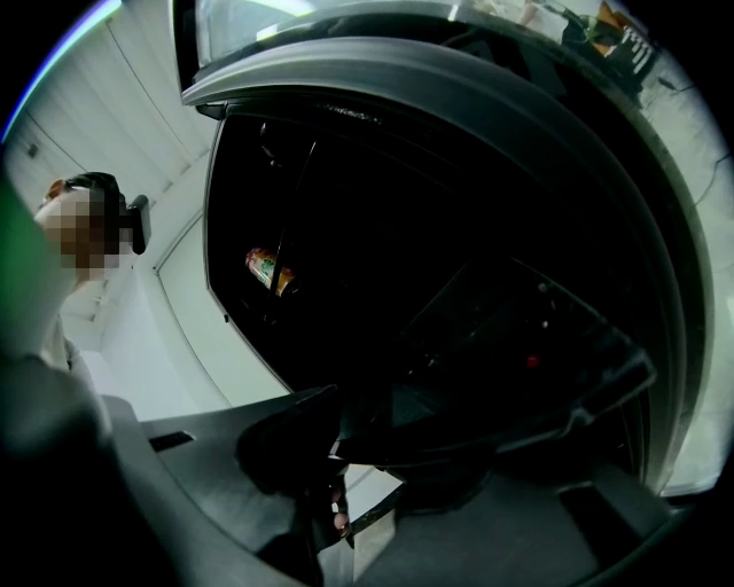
The labelled drink container at pixel (265, 269) is how far from the camera?
[A] 283 mm
[B] 516 mm
=> [A] 283 mm
Determine the distance from the labelled drink container at pixel (265, 269) to the point at (246, 382).
[A] 912 mm
[B] 508 mm
=> [A] 912 mm
In this photo, does the point at (295, 287) lie less than 100 mm from the point the shot was taken from?
[A] Yes
[B] No
=> [B] No
